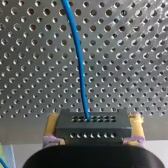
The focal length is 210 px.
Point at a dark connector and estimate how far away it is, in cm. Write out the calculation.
Location: (89, 127)
Edge pixels: (56, 126), (130, 126)
Size in pixels = 130 - 56 = 74 px
Actual size ≈ 3.5 cm
Distance from the camera = focal length × actual size / size in pixels = 210 × 3.5 / 74 = 9.9 cm
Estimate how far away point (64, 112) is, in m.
0.108
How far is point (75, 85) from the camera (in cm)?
33.1
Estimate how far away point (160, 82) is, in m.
0.340
